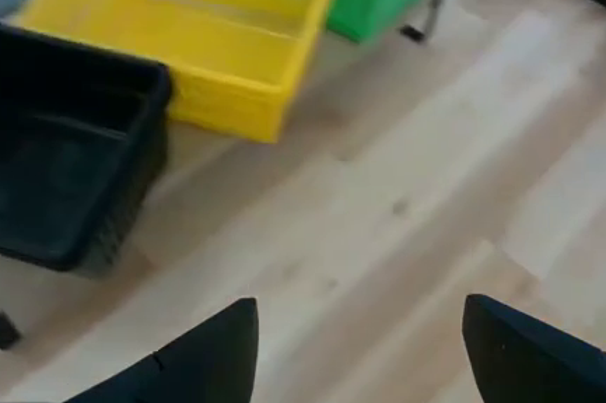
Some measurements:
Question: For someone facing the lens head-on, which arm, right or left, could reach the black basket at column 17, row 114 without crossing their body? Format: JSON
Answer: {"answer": "right"}

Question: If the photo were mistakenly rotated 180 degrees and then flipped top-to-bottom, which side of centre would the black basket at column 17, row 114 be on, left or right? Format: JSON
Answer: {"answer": "right"}

